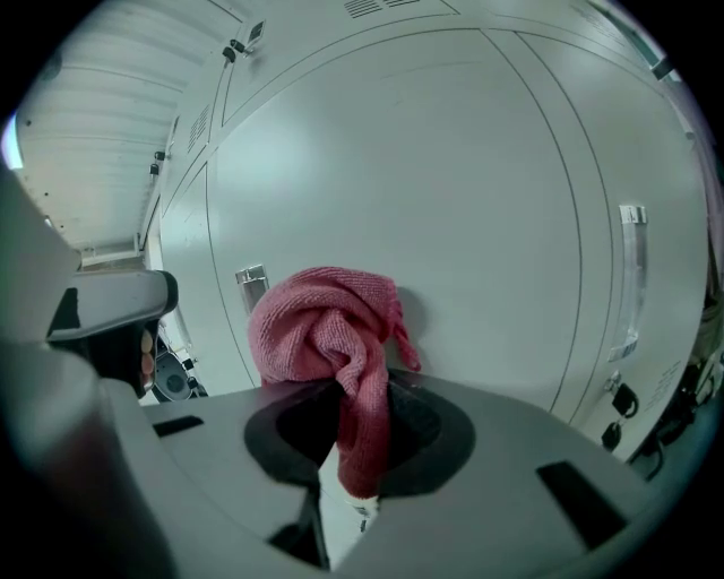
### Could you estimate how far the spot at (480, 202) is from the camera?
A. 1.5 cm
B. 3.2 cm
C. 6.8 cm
C. 6.8 cm

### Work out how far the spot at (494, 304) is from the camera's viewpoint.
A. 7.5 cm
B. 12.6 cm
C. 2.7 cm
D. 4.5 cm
A. 7.5 cm

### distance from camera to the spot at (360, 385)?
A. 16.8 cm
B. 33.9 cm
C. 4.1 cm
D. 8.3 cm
D. 8.3 cm

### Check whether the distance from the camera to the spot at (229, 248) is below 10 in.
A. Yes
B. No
A. Yes

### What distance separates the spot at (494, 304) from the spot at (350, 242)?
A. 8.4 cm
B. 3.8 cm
A. 8.4 cm

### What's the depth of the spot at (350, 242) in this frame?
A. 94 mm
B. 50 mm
A. 94 mm

